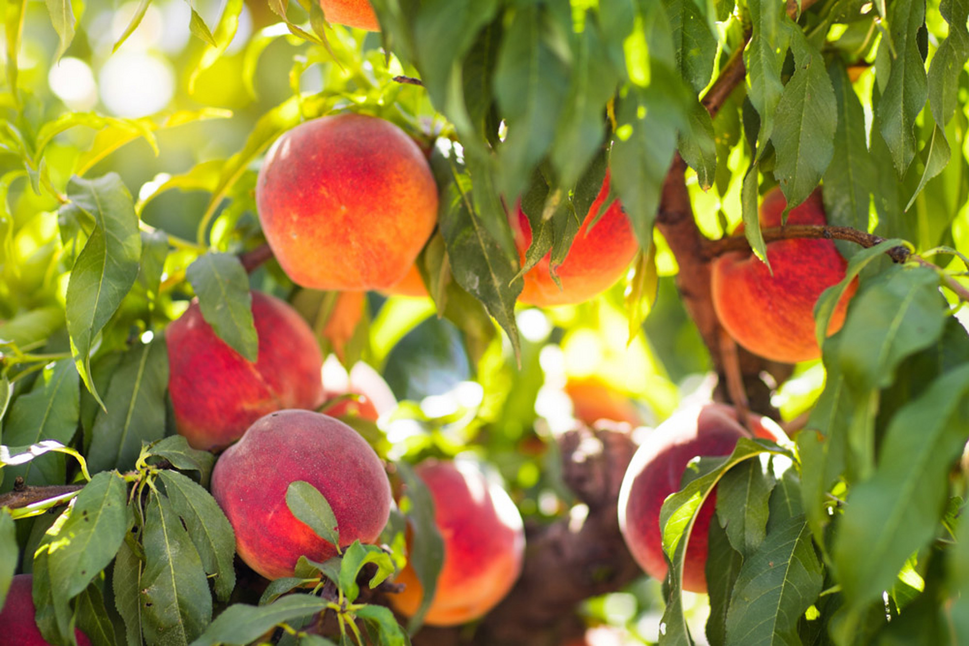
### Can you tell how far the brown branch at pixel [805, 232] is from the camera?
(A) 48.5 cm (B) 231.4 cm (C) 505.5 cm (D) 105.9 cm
A

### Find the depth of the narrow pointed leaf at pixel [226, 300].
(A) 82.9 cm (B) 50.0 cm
B

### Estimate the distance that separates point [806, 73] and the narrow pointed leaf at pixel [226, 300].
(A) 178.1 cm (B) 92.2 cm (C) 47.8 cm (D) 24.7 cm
D

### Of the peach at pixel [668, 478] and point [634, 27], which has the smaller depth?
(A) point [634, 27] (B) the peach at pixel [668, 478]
A

